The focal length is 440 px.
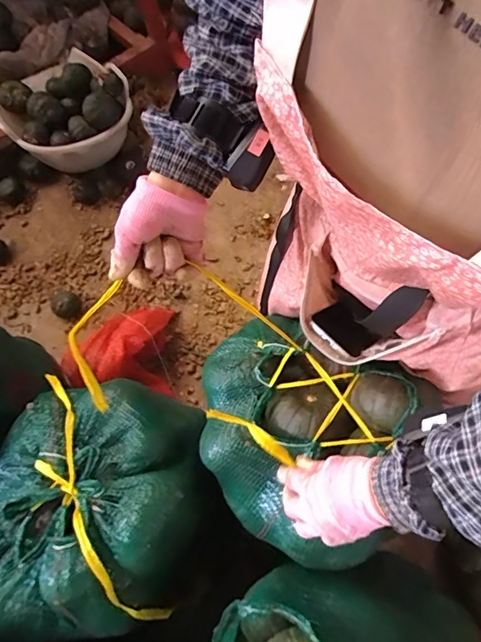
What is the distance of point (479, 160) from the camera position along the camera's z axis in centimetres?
18.0

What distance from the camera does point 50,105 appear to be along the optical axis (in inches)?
50.27

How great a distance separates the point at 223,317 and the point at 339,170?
105.7cm

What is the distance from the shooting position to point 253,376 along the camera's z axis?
1.988 feet

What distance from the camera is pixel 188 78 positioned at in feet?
1.20

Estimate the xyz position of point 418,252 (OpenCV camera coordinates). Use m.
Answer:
(0.087, -0.034, 0.210)

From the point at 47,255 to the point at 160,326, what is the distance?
18.36 inches

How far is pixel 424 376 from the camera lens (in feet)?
1.87

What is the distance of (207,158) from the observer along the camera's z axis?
0.37 meters

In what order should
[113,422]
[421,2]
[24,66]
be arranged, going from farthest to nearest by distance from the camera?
[24,66], [113,422], [421,2]

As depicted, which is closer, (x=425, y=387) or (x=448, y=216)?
(x=448, y=216)

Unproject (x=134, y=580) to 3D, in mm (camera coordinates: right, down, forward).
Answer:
(-129, 316, 594)

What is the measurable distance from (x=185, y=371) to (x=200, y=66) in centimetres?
95.5

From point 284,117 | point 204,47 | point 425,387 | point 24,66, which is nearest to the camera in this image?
point 284,117

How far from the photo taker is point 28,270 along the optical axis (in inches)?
52.91

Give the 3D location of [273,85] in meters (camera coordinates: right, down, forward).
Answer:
(0.020, -0.140, 0.250)

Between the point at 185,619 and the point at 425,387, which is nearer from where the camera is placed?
the point at 425,387

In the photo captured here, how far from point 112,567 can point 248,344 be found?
31.4 centimetres

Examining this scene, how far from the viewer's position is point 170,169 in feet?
1.25

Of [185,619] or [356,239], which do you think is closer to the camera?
[356,239]

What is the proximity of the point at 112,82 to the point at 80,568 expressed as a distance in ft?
4.19

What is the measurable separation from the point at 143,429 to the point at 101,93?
1090 mm

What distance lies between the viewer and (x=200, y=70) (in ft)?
1.17
